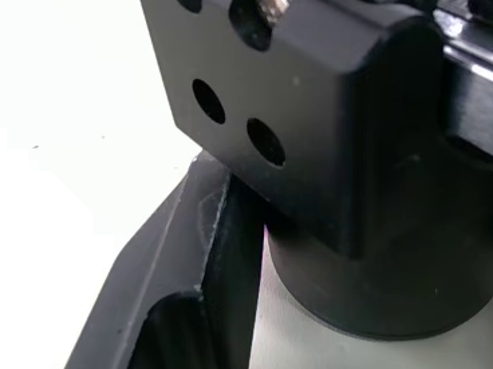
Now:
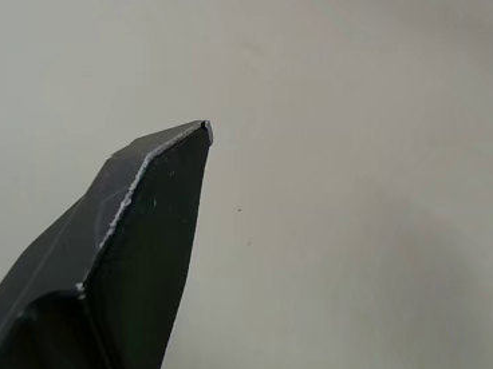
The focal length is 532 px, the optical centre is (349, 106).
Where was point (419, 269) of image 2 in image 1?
out of view
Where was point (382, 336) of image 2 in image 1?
out of view
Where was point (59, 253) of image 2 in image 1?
on the gripper
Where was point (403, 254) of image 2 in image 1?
out of view
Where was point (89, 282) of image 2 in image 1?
on the gripper
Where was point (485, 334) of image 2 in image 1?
out of view
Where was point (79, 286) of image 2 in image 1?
on the gripper
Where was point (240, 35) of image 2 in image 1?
out of view
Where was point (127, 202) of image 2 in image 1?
on the gripper
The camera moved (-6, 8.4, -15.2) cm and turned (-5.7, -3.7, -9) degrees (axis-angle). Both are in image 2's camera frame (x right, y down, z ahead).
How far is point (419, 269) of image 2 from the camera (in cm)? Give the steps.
In image 1: out of view, so can't triangulate
Depth by eye ≈ 14.2 cm
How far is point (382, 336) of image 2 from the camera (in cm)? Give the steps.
In image 1: out of view, so can't triangulate
Depth by eye ≈ 12.9 cm
